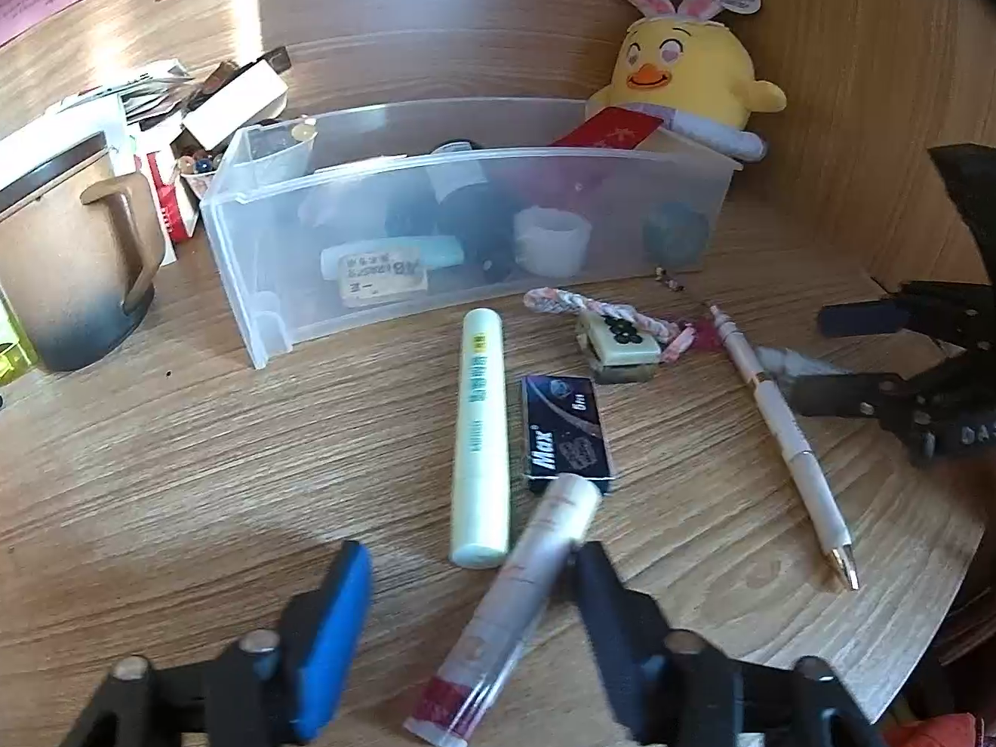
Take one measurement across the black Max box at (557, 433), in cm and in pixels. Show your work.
Real size ≈ 2.7 cm
Opposite edges: (524, 435), (602, 432)
Size in pixels = sqrt((602 - 524)^2 + (435 - 432)^2) = 78 px
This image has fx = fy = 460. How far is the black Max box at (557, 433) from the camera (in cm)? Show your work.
Depth = focal length * real size / size in pixels = 460 * 2.7 / 78 = 15.9 cm
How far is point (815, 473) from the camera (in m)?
0.134
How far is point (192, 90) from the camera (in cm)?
21.9
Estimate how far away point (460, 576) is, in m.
0.125
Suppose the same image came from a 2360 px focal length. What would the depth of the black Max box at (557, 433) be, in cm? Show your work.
Depth = focal length * real size / size in pixels = 2360 * 2.7 / 78 = 81.7 cm
